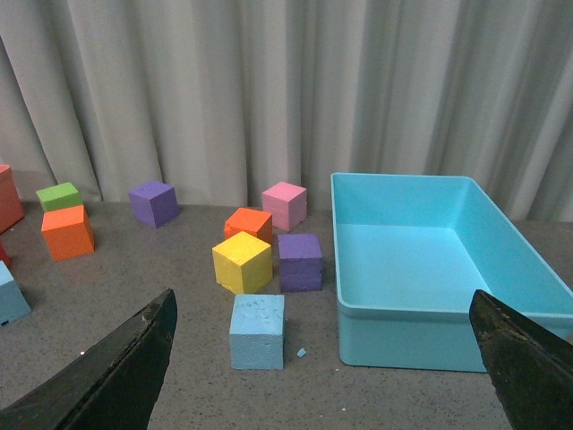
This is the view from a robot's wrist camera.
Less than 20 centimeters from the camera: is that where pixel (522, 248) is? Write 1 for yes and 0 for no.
0
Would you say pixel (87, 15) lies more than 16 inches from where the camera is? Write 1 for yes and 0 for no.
1
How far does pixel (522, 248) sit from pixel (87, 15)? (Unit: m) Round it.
About 0.71 meters.
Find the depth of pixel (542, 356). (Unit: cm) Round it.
That's 7 centimeters.
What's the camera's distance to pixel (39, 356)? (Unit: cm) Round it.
I'd estimate 42 centimeters.
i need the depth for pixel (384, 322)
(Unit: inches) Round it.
Close to 14 inches.
